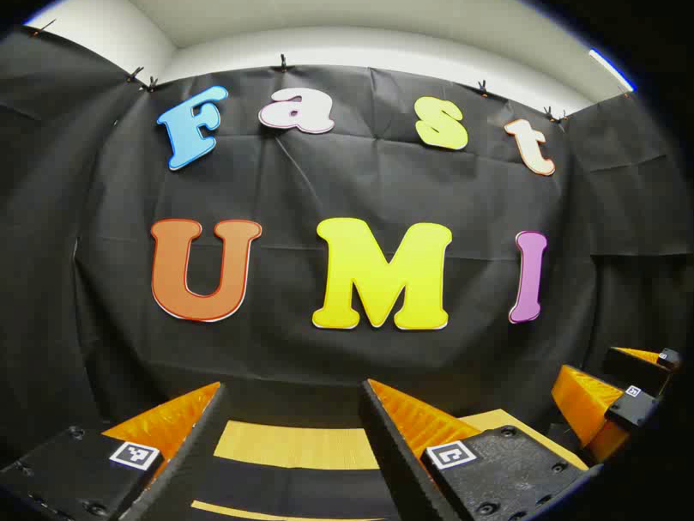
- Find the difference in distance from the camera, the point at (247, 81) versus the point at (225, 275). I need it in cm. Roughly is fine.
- The point at (247, 81) is 10 cm farther back.
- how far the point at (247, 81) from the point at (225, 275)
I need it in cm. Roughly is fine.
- Somewhere around 81 cm.
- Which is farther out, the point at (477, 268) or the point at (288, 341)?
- The point at (477, 268).
